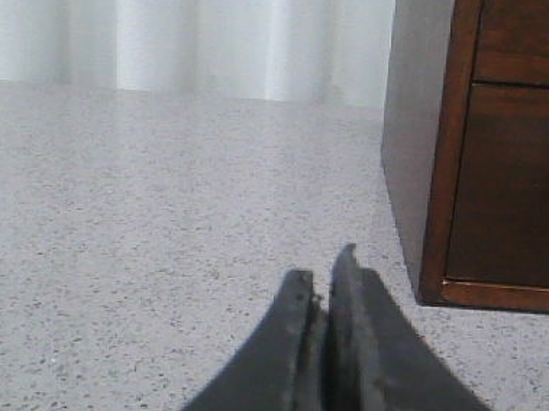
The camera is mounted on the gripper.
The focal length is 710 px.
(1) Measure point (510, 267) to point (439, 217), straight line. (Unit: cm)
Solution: Looks like 4.4 cm.
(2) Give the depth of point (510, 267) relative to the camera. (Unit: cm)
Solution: Around 34.5 cm.
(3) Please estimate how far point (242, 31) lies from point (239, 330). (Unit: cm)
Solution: 48.2 cm or so.
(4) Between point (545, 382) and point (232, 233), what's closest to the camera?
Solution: Point (545, 382) is closer.
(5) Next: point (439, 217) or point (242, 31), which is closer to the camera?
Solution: Point (439, 217) is closer.
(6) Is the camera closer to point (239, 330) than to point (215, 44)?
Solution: Yep
